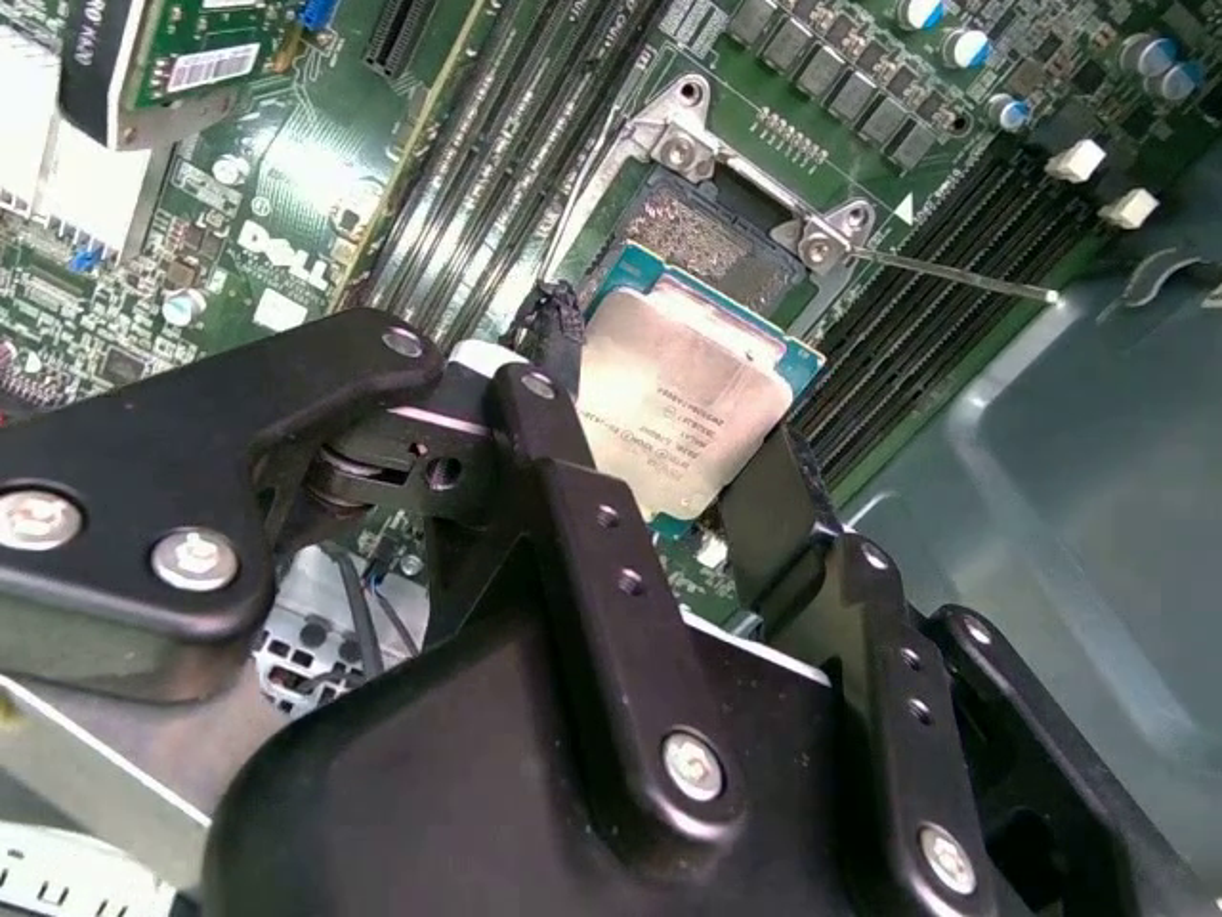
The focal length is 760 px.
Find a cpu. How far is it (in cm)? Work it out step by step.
Pixel: (686, 409)
Edge pixels: (587, 341), (757, 448)
Size in the image = sqrt((757 - 587)^2 + (448 - 341)^2) = 201 px
Real size ≈ 4.0 cm
Depth = focal length * real size / size in the image = 760 * 4.0 / 201 = 15.1 cm
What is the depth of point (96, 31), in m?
0.124
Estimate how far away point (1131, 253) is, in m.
0.201
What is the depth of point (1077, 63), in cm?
18.4
